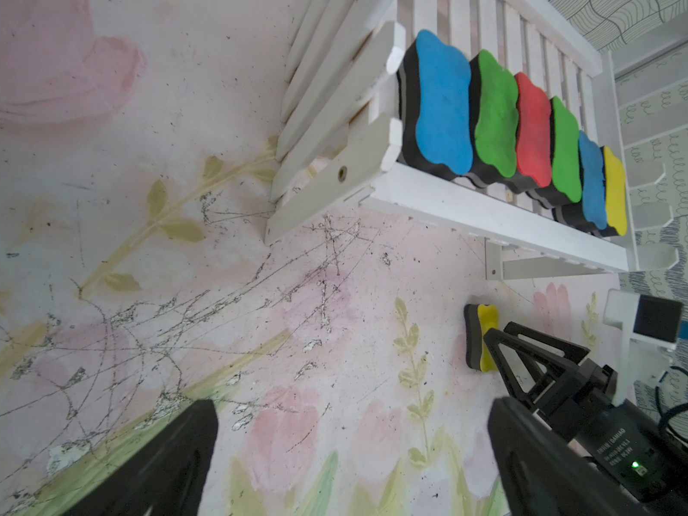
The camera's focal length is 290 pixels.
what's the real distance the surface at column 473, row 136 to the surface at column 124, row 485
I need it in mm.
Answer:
About 180 mm
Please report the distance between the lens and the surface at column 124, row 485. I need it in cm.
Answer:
About 6.4 cm
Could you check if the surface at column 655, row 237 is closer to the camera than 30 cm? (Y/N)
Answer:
N
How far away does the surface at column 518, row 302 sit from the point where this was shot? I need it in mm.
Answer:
About 400 mm
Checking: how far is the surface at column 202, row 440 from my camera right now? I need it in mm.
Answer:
About 91 mm
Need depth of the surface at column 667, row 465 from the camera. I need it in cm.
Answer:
About 21.6 cm
